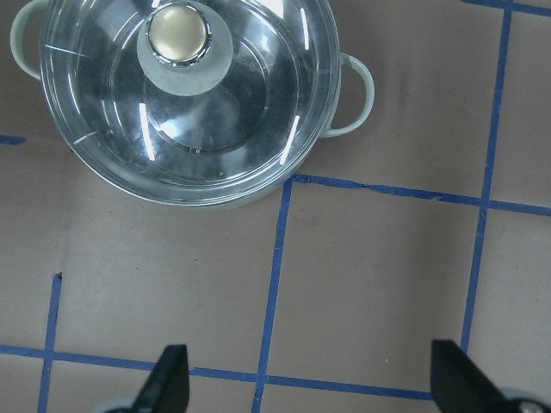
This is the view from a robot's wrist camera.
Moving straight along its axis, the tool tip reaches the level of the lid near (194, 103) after 0.271 meters.
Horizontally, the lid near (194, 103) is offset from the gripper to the left.
